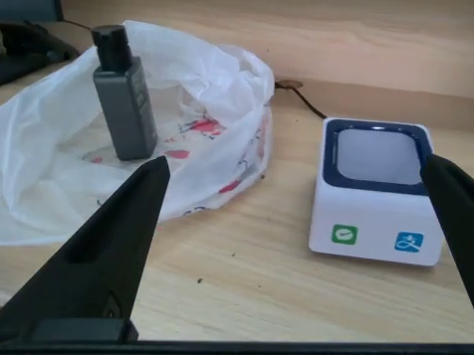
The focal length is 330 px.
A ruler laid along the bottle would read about 13.8 centimetres.
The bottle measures 5.3 centimetres across.
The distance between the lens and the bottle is 32.4 centimetres.
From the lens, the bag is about 31.1 centimetres away.
